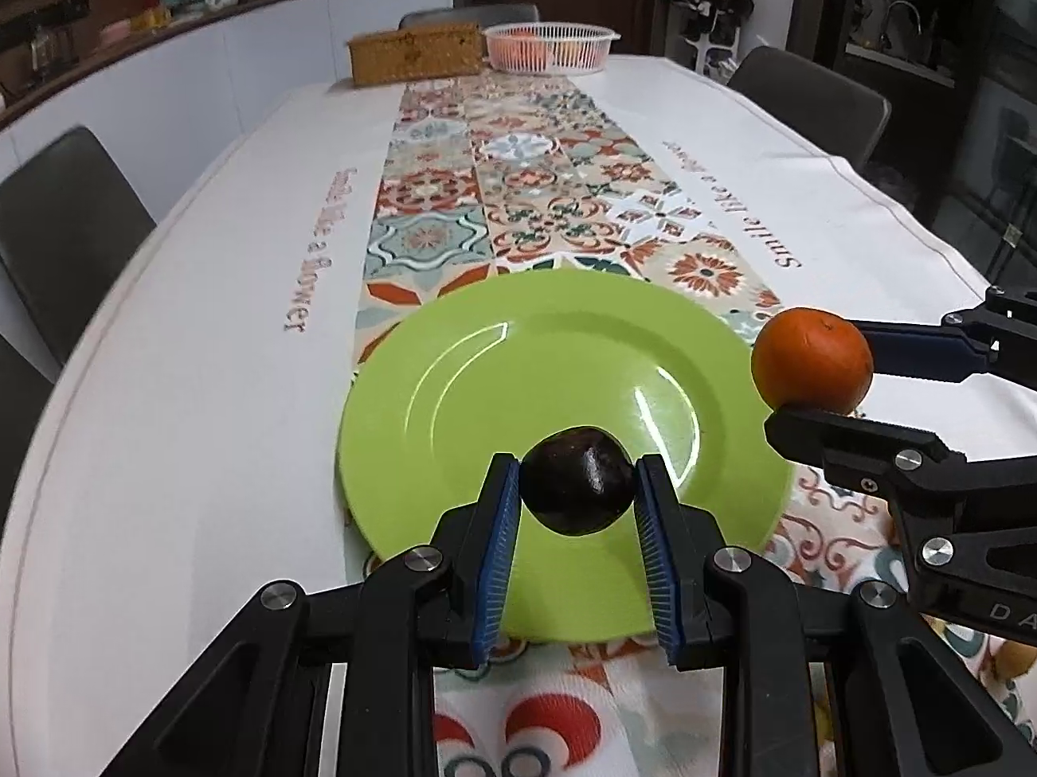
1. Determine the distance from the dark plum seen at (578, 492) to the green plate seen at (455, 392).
Approx. 15.5cm.
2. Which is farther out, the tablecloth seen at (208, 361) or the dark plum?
The tablecloth.
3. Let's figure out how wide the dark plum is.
Approx. 2.7cm.
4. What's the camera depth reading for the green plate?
Approx. 24.8cm.
